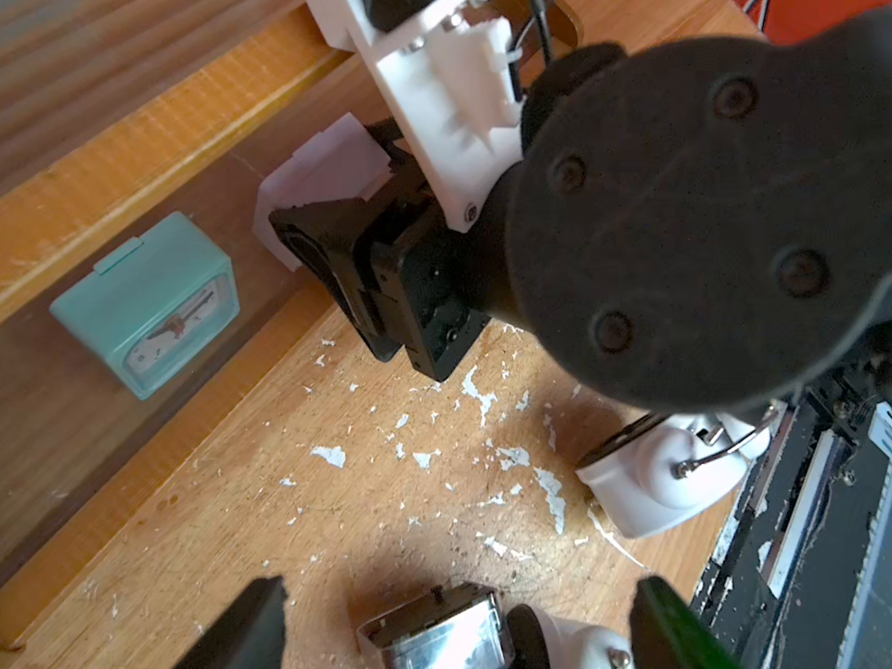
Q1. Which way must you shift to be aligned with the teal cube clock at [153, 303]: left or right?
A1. That's left.

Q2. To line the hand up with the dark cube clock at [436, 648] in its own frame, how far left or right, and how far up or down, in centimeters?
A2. It's 0.6 cm left and 13.5 cm down.

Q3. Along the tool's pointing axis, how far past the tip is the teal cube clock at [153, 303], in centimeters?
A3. 12.0 cm from the fingertips.

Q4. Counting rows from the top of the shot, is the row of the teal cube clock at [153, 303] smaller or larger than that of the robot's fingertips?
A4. The row number is smaller for the teal cube clock at [153, 303].

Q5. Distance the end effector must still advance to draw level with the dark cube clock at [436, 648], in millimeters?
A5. Around 75 mm to go.

